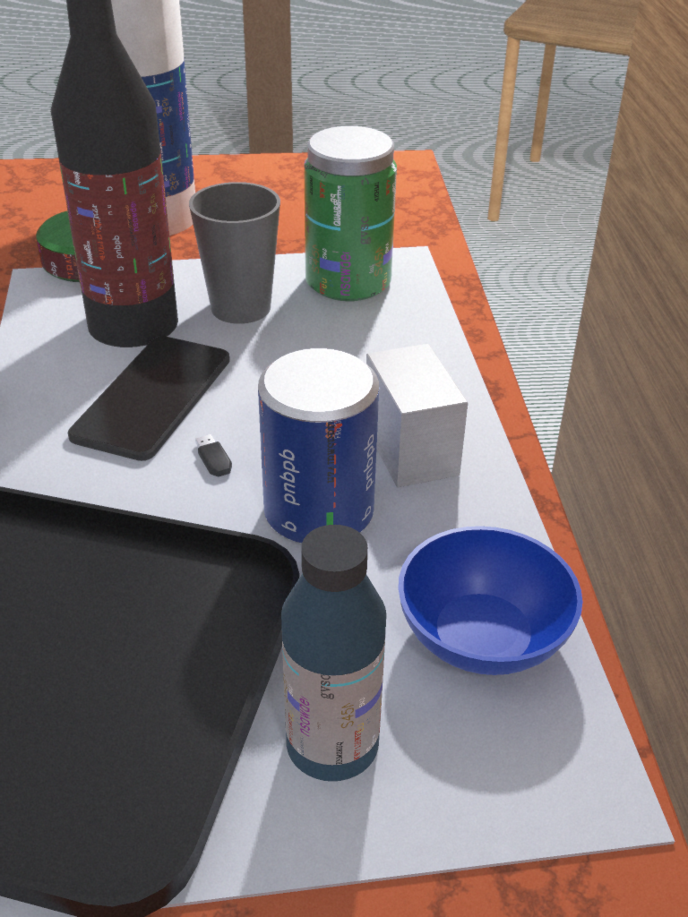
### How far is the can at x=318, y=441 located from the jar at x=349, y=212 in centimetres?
30.5

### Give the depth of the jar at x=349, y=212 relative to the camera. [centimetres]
84.6

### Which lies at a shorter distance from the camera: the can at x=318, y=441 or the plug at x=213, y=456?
can

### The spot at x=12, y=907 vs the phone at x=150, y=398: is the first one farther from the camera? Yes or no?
No.

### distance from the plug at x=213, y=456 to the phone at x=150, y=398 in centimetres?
8.7

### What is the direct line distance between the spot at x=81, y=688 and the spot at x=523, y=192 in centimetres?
228.6

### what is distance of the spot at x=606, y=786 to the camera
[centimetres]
53.7

